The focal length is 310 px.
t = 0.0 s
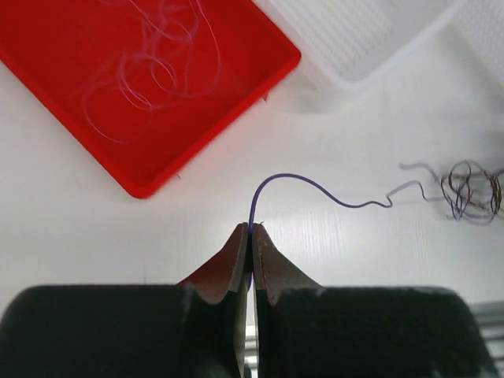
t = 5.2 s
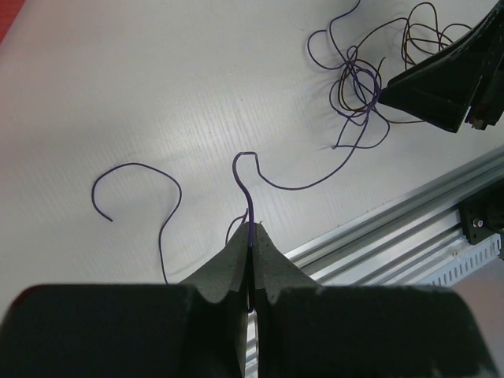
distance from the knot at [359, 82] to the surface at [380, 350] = 37.3 cm
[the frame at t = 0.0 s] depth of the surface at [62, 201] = 43.6 cm
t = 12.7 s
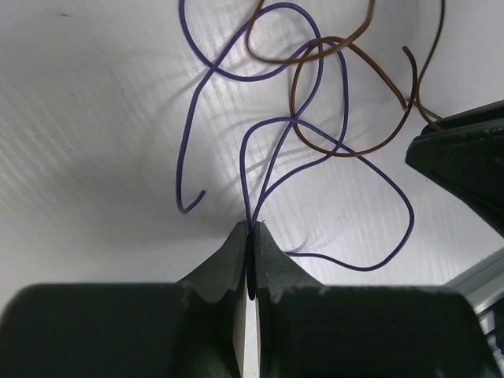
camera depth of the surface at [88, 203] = 12.9 cm
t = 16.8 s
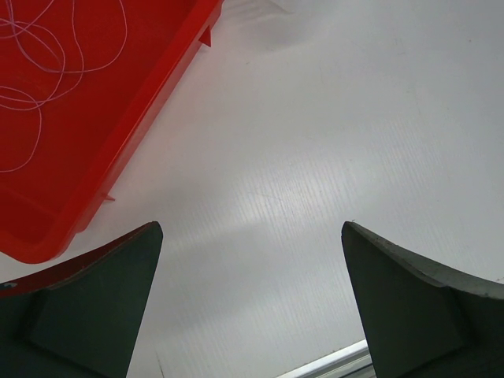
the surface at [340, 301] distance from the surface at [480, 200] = 19.2 cm
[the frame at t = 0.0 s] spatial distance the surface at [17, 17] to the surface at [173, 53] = 23.5 cm
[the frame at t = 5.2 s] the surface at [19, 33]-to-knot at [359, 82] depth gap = 9.8 cm
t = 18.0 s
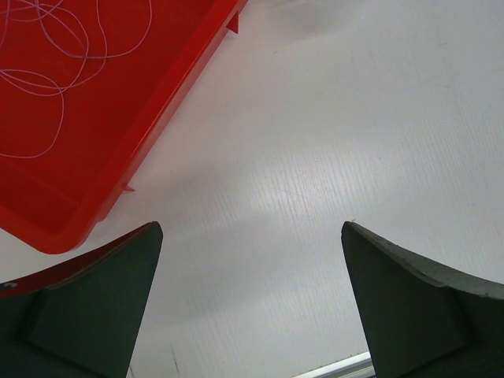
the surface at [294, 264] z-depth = 29.3 cm
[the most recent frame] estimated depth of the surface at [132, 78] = 28.5 cm
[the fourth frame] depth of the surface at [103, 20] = 29.7 cm
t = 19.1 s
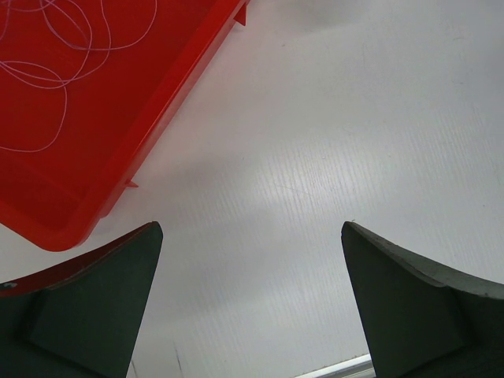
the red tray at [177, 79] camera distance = 20.8 cm
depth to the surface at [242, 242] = 28.7 cm
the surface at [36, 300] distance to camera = 6.7 cm
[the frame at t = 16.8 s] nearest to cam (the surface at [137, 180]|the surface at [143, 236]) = the surface at [143, 236]
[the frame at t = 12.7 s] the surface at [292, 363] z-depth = 3.0 cm
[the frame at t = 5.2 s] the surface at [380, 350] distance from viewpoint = 2.8 cm
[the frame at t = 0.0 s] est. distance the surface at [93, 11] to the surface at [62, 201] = 29.4 cm
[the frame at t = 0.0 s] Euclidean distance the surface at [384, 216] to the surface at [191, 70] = 37.2 cm
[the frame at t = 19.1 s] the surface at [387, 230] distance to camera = 28.8 cm
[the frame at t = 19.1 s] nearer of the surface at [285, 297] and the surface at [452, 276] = the surface at [452, 276]
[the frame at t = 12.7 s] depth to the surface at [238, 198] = 14.5 cm
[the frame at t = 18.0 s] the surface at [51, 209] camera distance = 25.5 cm
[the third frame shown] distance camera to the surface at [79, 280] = 13.9 cm
